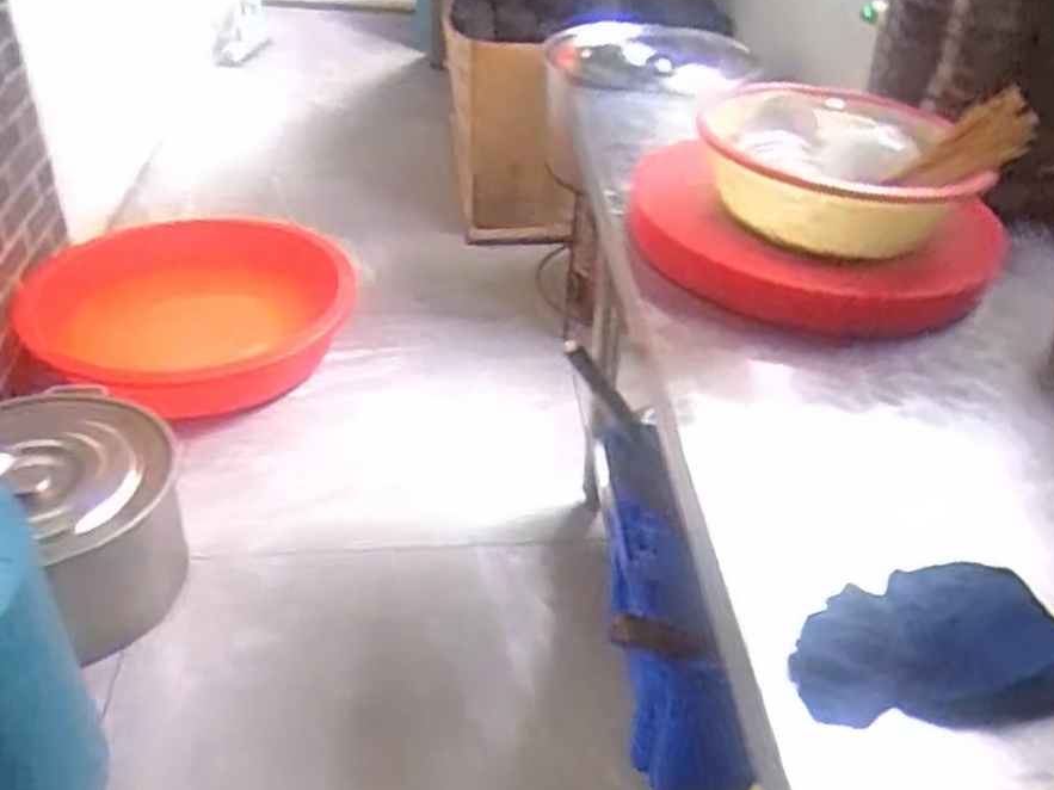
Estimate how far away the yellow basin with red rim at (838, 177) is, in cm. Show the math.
Edges: (697, 136), (997, 179)
Actual size ~ 32.5 cm
Apparent size = sqrt((997 - 697)**2 + (179 - 136)**2) = 303 px
Focal length ~ 950 px
Depth = focal length * actual size / apparent size = 950 * 32.5 / 303 = 101.9 cm
